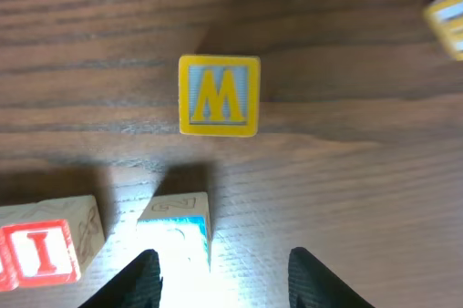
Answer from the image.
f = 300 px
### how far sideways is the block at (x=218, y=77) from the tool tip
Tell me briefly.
About 0.1 centimetres to the left.

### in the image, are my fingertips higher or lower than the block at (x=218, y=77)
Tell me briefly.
The fingertips are lower in the image.

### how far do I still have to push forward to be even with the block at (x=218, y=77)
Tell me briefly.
Estimated 4.4 centimetres.

